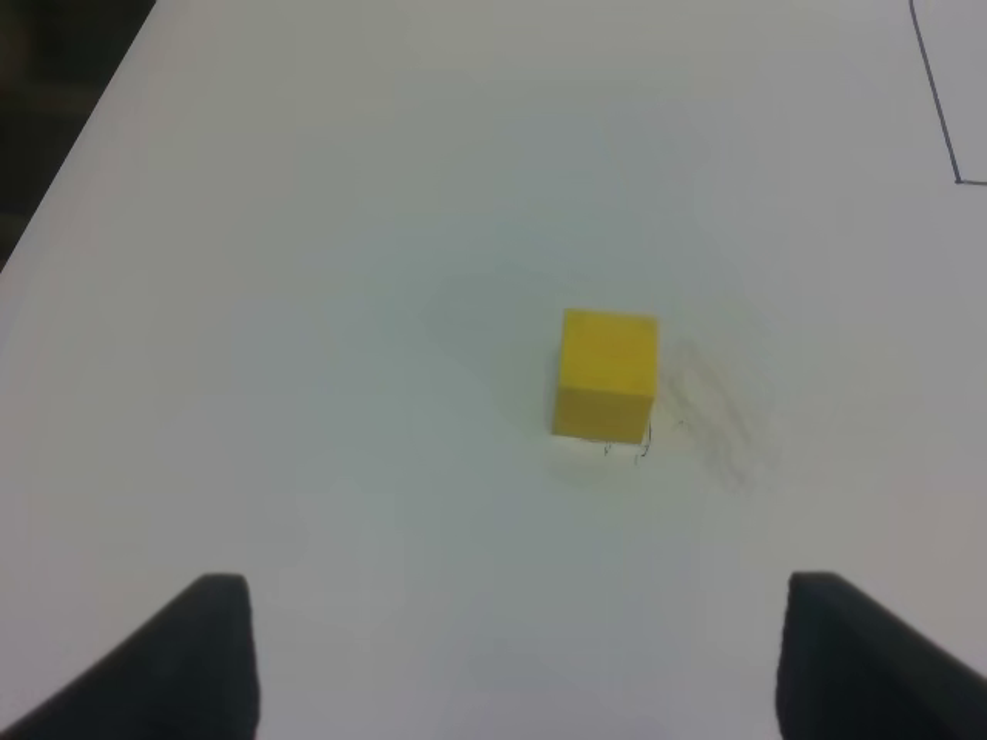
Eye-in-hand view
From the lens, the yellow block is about 37cm away.
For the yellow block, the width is 4cm.
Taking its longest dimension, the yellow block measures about 6cm.
